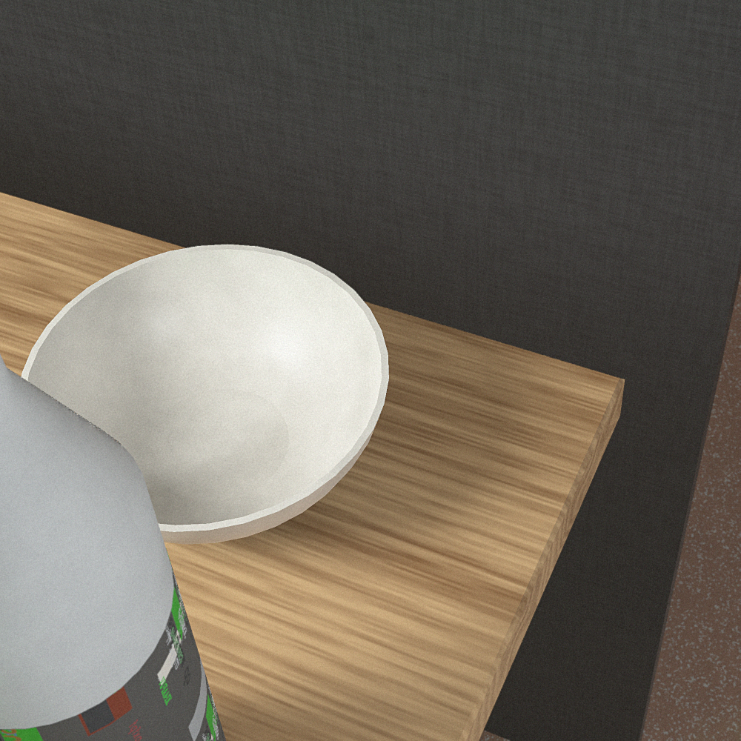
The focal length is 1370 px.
What is the range offset of the spot at 567,620 behind the spot at 182,147, in inches?
Answer: Approx. 10.0 inches.
depth from camera for the bowl @ 221,381
I need it in inches.
Answer: Approx. 24.3 inches.
distance camera the spot at 172,336
I need it in inches.
Answer: Approx. 24.4 inches.
If you measured from the camera, how much farther would the spot at 569,565 be than the spot at 275,284, in inches?
Answer: Approx. 22.7 inches.
Give me the depth of the spot at 387,53. I need it in inches.
Answer: Approx. 33.5 inches.
Give the depth of the spot at 484,440 relative to the camera. I need it in inches.
Answer: Approx. 23.4 inches.
